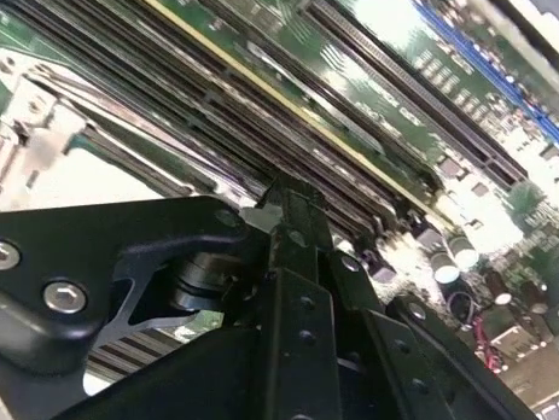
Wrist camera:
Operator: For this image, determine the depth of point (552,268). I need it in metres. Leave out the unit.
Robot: 0.189
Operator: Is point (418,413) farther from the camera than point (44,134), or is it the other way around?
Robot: point (44,134)
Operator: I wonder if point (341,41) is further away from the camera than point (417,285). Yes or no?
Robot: no
